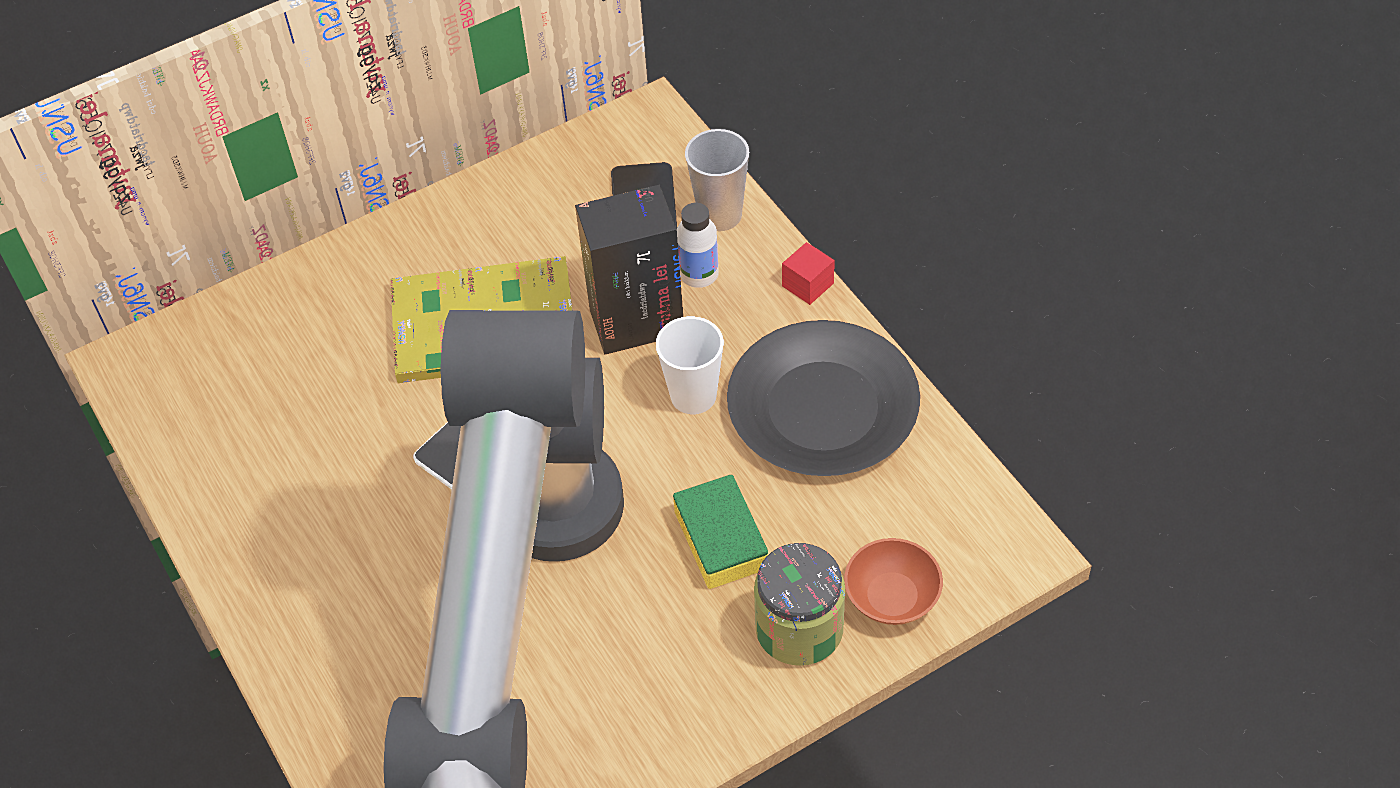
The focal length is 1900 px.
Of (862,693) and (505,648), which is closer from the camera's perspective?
(505,648)

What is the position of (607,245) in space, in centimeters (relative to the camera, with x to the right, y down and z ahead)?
(-9.3, -15.0, 191.2)

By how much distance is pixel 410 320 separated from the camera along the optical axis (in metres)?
2.068

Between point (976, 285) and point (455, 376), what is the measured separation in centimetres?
165.7

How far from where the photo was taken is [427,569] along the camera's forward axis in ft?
6.233

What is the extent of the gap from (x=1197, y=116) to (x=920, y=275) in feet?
1.999

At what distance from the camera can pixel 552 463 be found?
71.11 inches

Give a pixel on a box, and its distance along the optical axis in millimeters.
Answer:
(630, 266), 1947 millimeters

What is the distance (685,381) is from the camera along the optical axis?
1.940 meters

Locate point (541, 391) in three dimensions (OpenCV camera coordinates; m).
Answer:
(-0.133, -0.002, 1.592)

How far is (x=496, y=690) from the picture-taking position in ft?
5.413

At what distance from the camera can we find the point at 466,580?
1627mm

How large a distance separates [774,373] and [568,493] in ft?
0.950

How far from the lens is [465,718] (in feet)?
5.386

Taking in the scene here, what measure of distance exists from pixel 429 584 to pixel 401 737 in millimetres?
269

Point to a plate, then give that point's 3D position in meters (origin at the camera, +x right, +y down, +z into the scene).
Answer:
(823,398), at (0.130, 0.005, 1.999)

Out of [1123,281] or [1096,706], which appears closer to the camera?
[1096,706]

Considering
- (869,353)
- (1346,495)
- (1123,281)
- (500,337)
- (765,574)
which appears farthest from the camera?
(1123,281)

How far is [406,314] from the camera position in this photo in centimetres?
207.3
